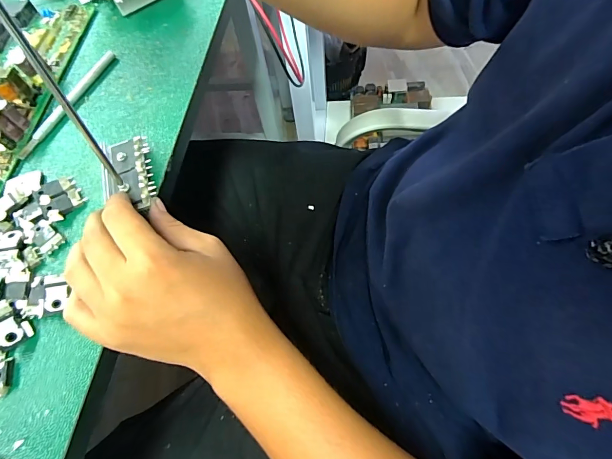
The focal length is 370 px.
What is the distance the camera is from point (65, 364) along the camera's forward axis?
0.725 feet

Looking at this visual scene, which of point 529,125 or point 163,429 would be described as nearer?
point 529,125

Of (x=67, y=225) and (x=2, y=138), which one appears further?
(x=2, y=138)

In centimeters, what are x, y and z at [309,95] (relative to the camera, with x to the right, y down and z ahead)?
(0.7, -39.8, 108.7)

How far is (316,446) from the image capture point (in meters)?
0.22

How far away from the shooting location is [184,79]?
1.073 ft

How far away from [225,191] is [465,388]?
385mm

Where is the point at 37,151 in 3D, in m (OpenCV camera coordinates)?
(-0.230, -0.067, 0.304)

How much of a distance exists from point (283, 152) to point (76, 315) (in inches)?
14.62

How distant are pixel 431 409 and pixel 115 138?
0.36m

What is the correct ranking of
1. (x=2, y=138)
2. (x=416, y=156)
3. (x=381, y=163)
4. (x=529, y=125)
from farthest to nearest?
(x=381, y=163) > (x=416, y=156) > (x=2, y=138) > (x=529, y=125)

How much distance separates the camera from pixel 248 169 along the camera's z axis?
20.48 inches

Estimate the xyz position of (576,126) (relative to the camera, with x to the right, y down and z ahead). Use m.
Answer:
(0.122, -0.047, 0.173)

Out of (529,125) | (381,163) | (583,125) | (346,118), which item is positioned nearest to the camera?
(583,125)

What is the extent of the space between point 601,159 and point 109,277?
24.6 cm

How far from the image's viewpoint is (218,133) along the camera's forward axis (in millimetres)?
1104

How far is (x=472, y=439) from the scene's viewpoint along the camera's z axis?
33.2 centimetres

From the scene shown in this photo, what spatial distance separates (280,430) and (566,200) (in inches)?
7.70

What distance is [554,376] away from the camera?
20.6 centimetres

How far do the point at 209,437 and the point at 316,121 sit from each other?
2.915 feet

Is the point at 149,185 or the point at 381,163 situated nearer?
the point at 149,185

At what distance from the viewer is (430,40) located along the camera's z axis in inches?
12.59

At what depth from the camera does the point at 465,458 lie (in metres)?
0.33
